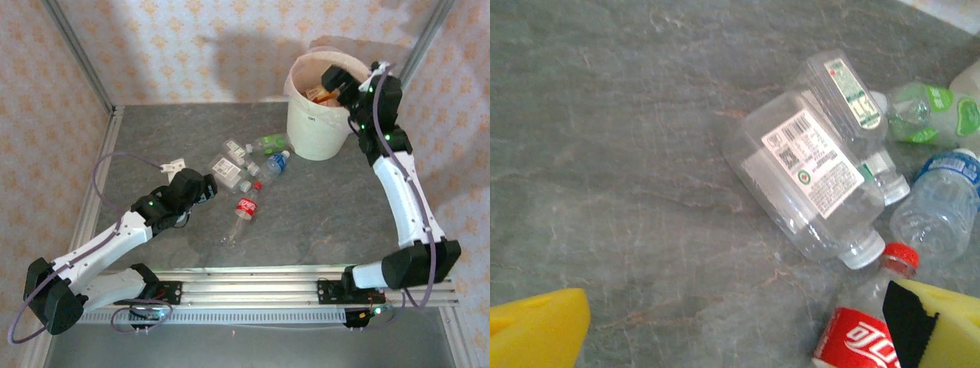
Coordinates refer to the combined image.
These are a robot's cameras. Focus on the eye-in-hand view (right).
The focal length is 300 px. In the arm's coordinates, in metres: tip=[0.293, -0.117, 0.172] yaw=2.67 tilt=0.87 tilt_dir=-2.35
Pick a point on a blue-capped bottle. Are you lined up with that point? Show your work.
Blue-capped bottle: pixel (941, 203)
Spot straight below the gripper: (669, 299)
Error right in the picture ≈ 0.234 m
Error up in the picture ≈ 0.079 m
Picture right, in the arm's axes = (cos(yaw), sin(yaw)) = (cos(2.67), sin(2.67)) = (-0.891, 0.454)
Picture up, in the arm's axes = (-sin(yaw), cos(yaw)) = (-0.454, -0.891)
Move = error right × picture right + error up × picture up = 0.234 × (-0.891, 0.454) + 0.079 × (-0.454, -0.891) = (-0.244, 0.036) m
Goal = tip + move = (0.293, -0.117) + (-0.244, 0.036) = (0.049, -0.081) m
Distance to move = √((-0.244)² + 0.036²) = 0.247 m
Lined up (within 0.02 m)? 0.247 ≥ 0.02, so no
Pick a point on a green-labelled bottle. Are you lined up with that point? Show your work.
Green-labelled bottle: pixel (926, 115)
Spot straight below the gripper: (669, 299)
Error right in the picture ≈ 0.257 m
Error up in the picture ≈ 0.184 m
Picture right, in the arm's axes = (cos(yaw), sin(yaw)) = (cos(2.67), sin(2.67)) = (-0.891, 0.454)
Picture up, in the arm's axes = (-sin(yaw), cos(yaw)) = (-0.454, -0.891)
Move = error right × picture right + error up × picture up = 0.257 × (-0.891, 0.454) + 0.184 × (-0.454, -0.891) = (-0.313, -0.047) m
Goal = tip + move = (0.293, -0.117) + (-0.313, -0.047) = (-0.020, -0.164) m
Distance to move = √((-0.313)² + (-0.047)²) = 0.317 m
Lined up (within 0.02 m)? 0.317 ≥ 0.02, so no
